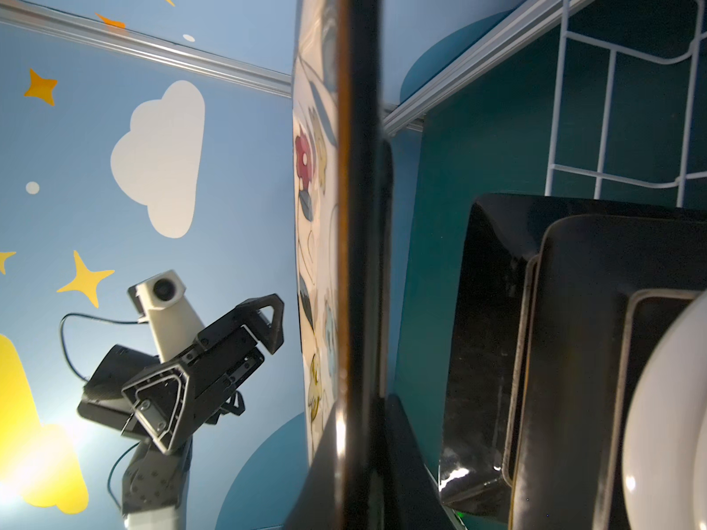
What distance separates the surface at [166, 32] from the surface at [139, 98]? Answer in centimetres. 13.7 centimetres
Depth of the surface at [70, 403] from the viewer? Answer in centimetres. 64.9 centimetres
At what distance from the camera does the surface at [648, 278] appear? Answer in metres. 0.140 metres
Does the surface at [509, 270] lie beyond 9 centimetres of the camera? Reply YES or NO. YES
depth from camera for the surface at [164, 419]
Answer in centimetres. 25.8 centimetres
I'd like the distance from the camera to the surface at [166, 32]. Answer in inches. 21.3 inches
